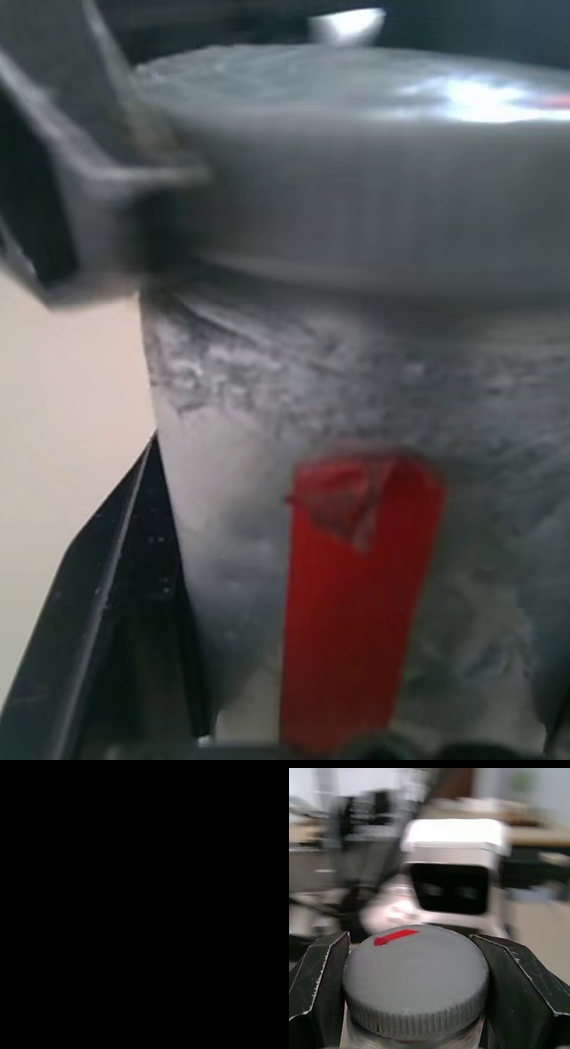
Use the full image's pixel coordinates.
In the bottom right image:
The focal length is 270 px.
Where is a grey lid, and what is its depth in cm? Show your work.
Pixel: (412, 980)
Edges: (343, 982), (487, 982)
Size in pixels = 487 - 343 = 144 px
Physical size ≈ 4.2 cm
Distance from the camera = focal length × physical size / size in pixels = 270 × 4.2 / 144 = 7.9 cm
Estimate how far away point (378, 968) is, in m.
0.08
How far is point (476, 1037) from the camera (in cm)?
8.0
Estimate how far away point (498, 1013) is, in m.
0.07
